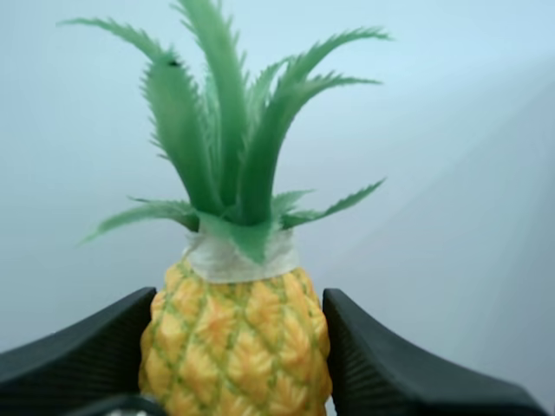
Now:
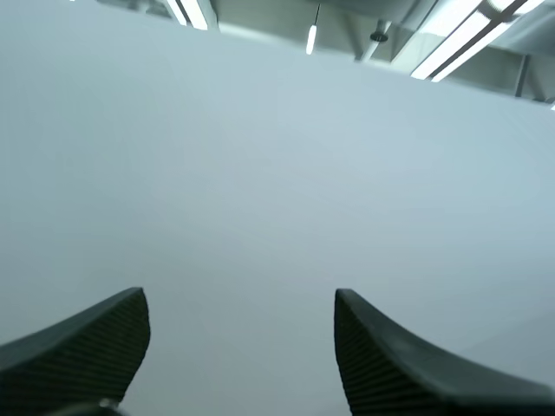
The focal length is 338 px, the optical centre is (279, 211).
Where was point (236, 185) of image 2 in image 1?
[100, 84]
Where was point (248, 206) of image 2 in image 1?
[124, 107]
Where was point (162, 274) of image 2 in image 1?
[48, 219]
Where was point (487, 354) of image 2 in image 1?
[436, 204]
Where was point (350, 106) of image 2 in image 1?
out of view
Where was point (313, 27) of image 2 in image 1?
out of view
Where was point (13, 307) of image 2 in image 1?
out of view
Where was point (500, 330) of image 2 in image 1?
[444, 175]
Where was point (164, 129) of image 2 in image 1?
out of view
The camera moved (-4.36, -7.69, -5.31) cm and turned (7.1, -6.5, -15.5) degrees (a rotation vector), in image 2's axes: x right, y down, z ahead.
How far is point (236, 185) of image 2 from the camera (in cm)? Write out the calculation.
Same point in image 1: (100, 84)
Lens distortion: small
With the camera's turn undone = (100, 84) rotated by (-7.1, 6.5, 15.5) degrees = (183, 100)
Parallax in y = 100 - 185 = -85 px
Pixels from centre = 100 - 211 = -111 px
Depth = (focal length × move down - pixels from centre × move ahead) / parallax = (338 × (-7.69) - (-111) × (-5.31)) / (-85) = (-2599.22 - 589.41) / (-85) = -3188.63 / (-85) = 37.5 cm
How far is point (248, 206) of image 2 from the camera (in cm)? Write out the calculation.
Same point in image 1: (124, 107)
Lens distortion: small
With the camera's turn undone = (124, 107) rotated by (-7.1, 6.5, 15.5) degrees = (197, 124)
Parallax in y = 124 - 206 = -82 px
Pixels from centre = 124 - 211 = -87 px
Depth = (focal length × move down - pixels from centre × move ahead) / parallax = (338 × (-7.69) - (-87) × (-5.31)) / (-82) = (-2599.22 - 461.97) / (-82) = -3061.19 / (-82) = 37.3 cm
